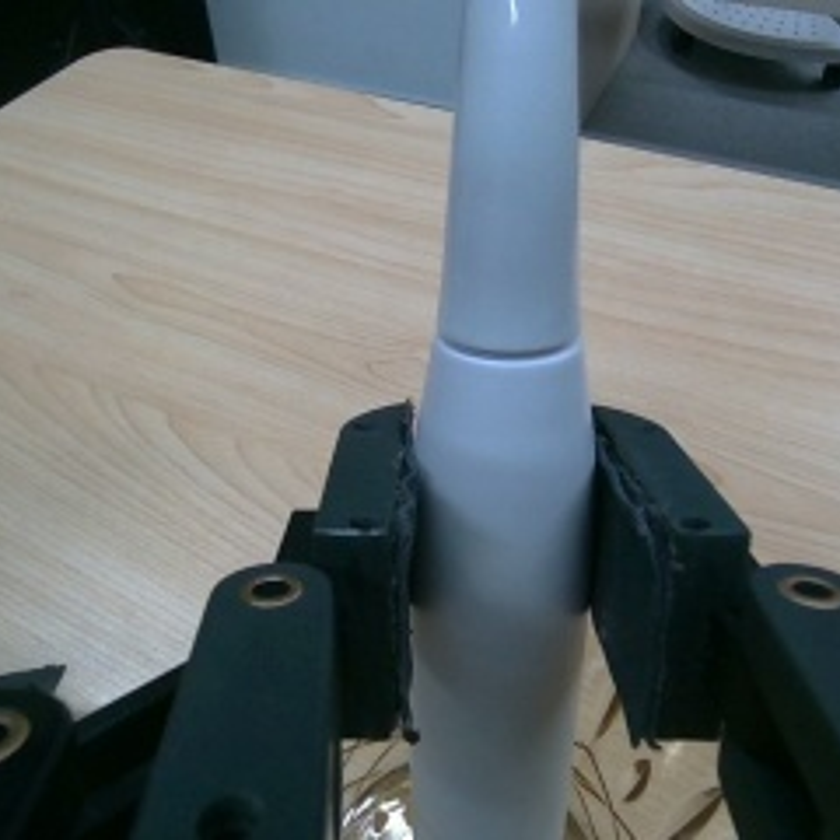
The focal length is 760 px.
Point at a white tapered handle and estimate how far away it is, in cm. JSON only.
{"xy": [505, 404], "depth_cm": 8.5}
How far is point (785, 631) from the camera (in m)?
0.064
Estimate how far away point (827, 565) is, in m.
0.224
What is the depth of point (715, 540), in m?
0.073
